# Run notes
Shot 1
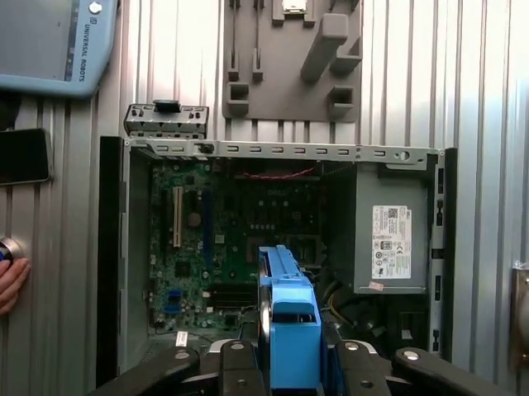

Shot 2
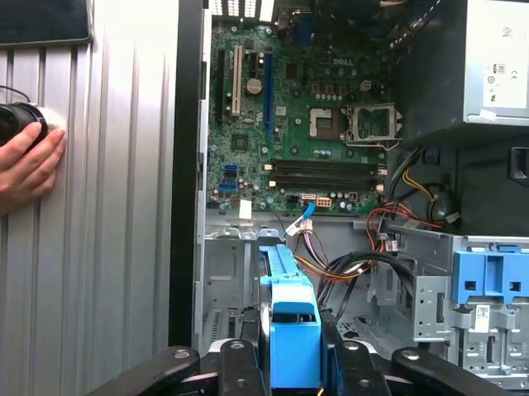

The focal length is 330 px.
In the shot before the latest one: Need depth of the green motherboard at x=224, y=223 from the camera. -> Approx. 47.7 centimeters.
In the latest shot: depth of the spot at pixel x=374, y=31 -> Approx. 37.6 centimeters.
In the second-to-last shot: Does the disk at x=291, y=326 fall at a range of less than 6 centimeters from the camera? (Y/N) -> N.
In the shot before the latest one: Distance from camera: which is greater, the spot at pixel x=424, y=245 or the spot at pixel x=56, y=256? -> The spot at pixel x=56, y=256.
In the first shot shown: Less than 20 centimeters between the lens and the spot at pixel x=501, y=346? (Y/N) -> N.
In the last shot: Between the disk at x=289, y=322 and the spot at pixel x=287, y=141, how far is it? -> Approx. 32.8 centimeters.
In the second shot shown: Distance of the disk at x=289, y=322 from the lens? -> Approx. 14.0 centimeters.
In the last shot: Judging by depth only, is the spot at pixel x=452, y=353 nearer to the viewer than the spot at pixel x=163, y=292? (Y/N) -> Y.
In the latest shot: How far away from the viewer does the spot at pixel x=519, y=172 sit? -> Approx. 31.4 centimeters.
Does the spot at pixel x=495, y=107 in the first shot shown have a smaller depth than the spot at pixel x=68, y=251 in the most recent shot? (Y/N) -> N.
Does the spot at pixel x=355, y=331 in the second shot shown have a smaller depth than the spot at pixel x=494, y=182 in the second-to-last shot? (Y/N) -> Y.
